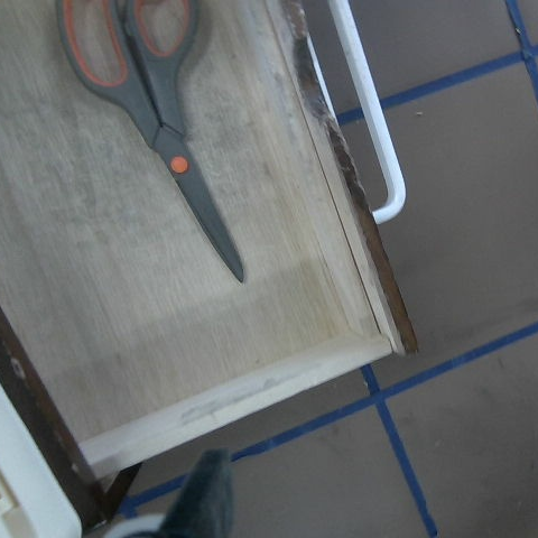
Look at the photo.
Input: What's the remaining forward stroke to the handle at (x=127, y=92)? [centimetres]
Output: 15
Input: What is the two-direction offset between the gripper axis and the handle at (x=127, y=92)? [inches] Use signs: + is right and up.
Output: [-5, 6]
